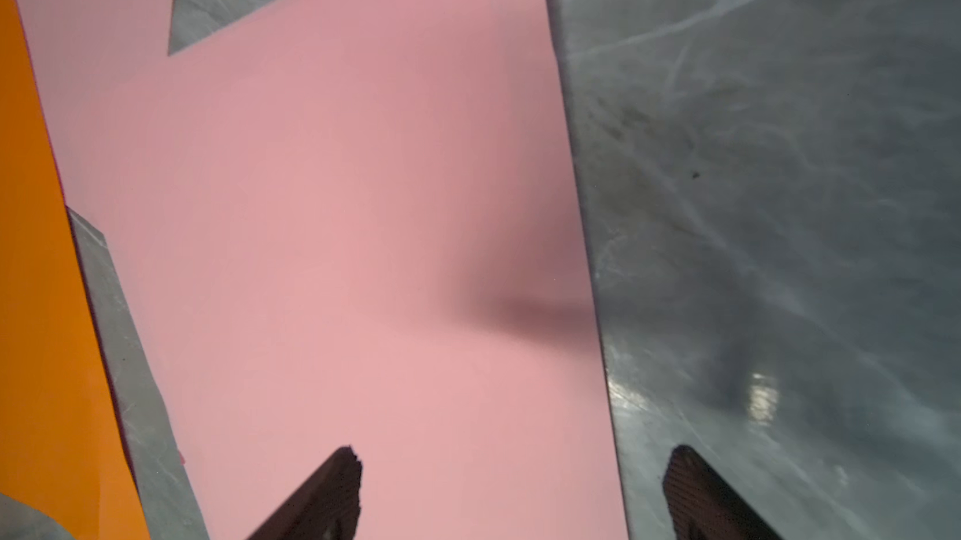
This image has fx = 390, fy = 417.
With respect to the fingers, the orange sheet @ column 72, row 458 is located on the left.
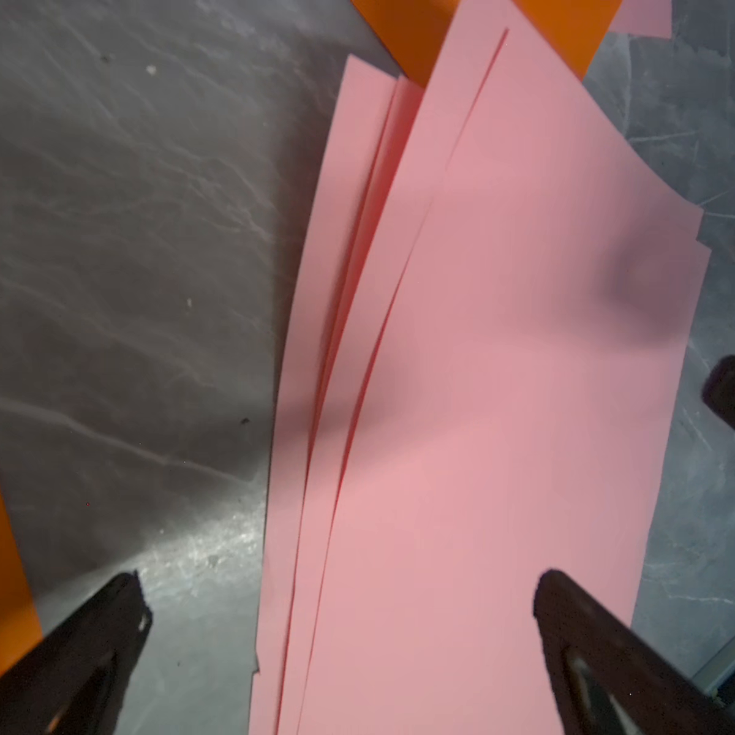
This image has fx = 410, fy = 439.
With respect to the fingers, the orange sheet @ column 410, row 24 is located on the right.
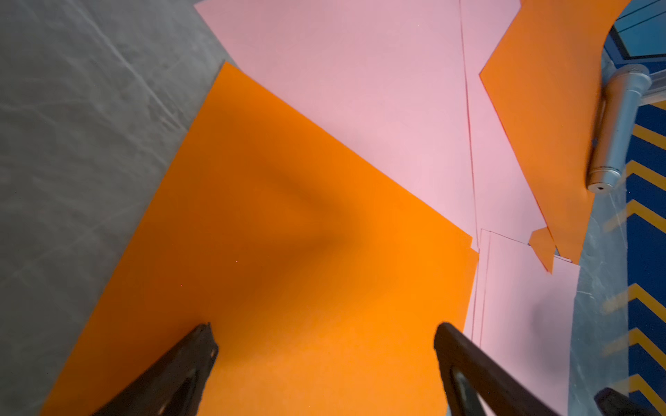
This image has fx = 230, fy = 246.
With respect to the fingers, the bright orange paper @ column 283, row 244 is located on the left.
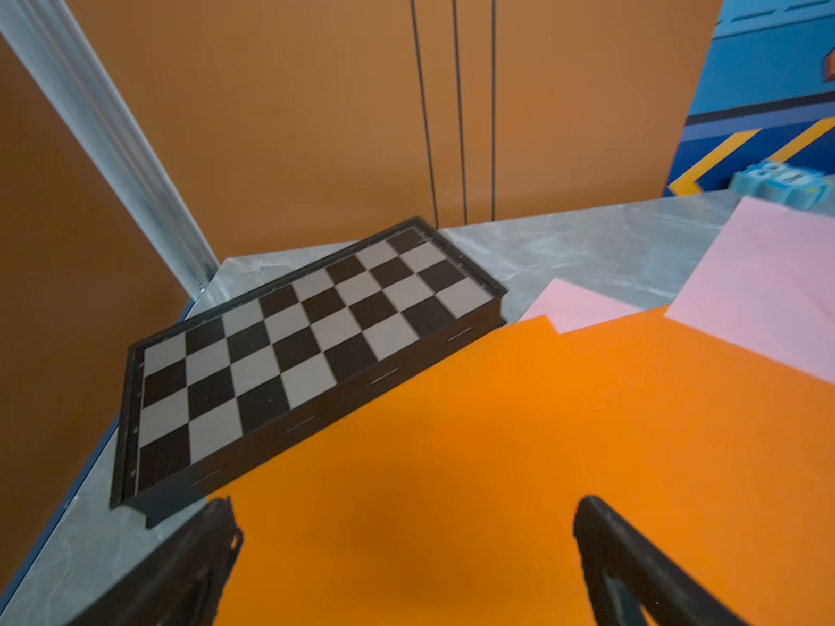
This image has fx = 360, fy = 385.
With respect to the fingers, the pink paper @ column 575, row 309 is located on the right.
